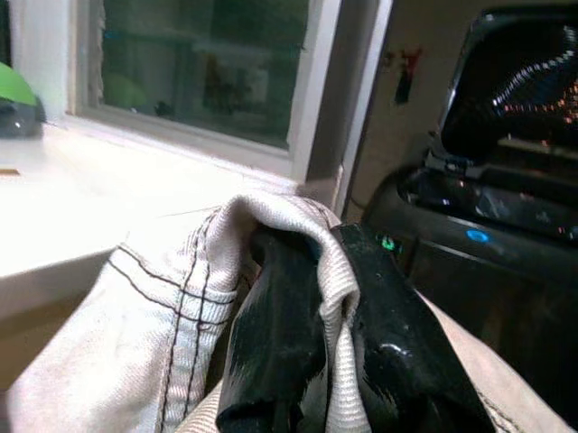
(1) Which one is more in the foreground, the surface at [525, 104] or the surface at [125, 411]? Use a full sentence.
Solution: The nearer to the camera, of the surface at [525, 104] and the surface at [125, 411], is the surface at [125, 411].
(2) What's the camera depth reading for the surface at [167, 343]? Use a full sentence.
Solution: The camera is separated from the surface at [167, 343] by 9.0cm.
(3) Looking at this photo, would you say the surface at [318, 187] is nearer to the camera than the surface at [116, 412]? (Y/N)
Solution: N
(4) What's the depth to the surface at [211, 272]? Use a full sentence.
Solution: The camera is separated from the surface at [211, 272] by 9.1cm.
